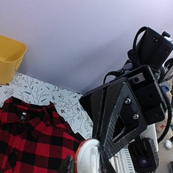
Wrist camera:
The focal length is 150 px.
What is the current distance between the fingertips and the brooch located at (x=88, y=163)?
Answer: About 0.3 cm.
